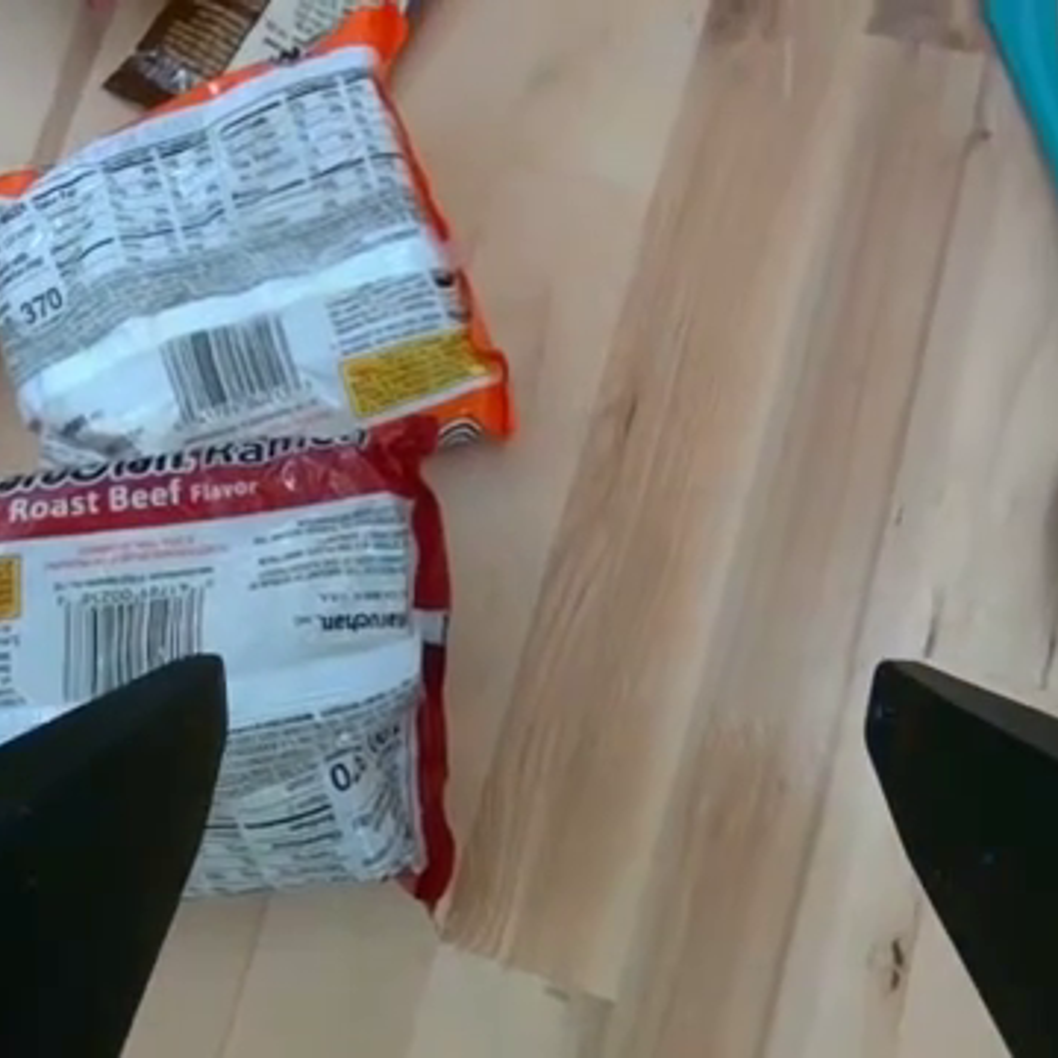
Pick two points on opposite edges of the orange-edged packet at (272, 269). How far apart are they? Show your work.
True size ≈ 11.9 cm
Edges: (1, 349), (441, 220)
Size in pixels = √((441 − 1)² + (349 − 220)²) = 459 px
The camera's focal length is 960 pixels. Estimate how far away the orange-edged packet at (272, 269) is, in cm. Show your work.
Distance from the camera = focal length × true size ÷ size in pixels = 960 × 11.9 ÷ 459 = 24.9 cm
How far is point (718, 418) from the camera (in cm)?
24.6
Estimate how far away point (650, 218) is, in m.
0.259
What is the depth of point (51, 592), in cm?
20.2
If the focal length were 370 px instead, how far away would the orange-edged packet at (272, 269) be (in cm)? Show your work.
Distance from the camera = focal length × true size ÷ size in pixels = 370 × 11.9 ÷ 459 = 9.6 cm
